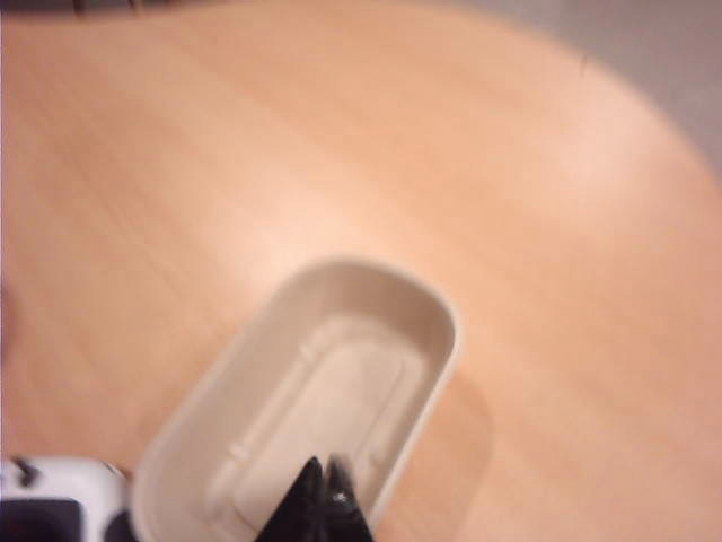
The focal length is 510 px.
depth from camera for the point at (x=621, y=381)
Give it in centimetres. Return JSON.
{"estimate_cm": 30.7}
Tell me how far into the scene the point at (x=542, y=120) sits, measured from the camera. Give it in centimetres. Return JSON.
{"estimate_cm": 44.8}
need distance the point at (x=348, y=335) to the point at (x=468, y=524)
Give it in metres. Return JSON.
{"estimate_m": 0.131}
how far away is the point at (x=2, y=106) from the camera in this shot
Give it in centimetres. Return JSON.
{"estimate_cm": 53.1}
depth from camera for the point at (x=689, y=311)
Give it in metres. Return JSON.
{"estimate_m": 0.329}
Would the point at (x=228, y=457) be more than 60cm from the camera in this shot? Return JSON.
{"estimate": false}
